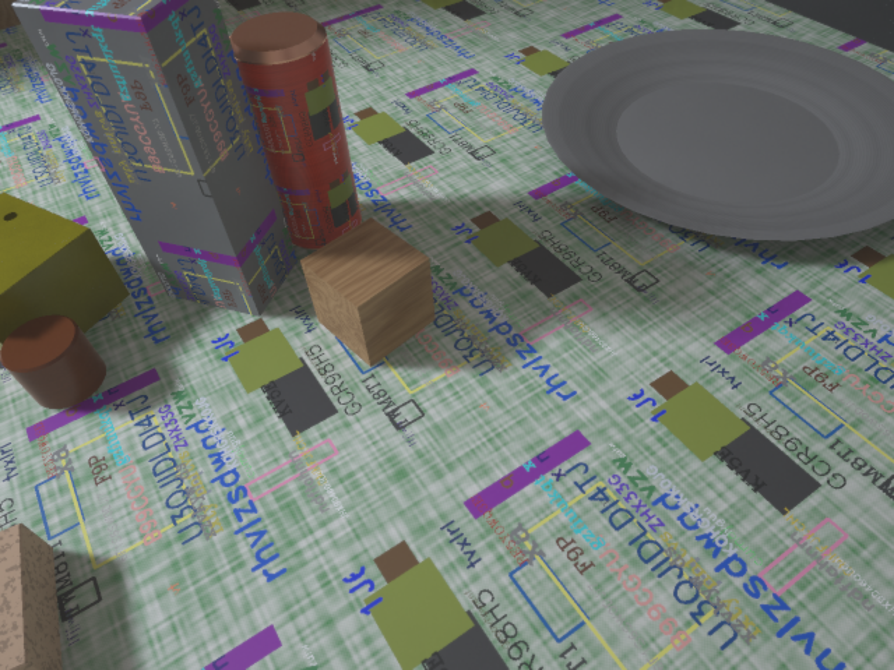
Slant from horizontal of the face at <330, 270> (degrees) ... 0 degrees
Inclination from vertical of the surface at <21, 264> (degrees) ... 90 degrees
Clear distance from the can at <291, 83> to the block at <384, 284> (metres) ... 0.041 meters
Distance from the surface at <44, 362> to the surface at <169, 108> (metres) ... 0.147 meters
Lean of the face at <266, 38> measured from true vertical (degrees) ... 90 degrees
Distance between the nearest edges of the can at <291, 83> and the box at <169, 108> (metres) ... 0.009 meters
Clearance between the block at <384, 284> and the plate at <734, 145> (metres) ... 0.136 meters
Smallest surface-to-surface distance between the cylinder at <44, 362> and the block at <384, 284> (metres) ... 0.121 meters
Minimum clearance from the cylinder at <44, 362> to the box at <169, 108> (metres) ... 0.055 meters
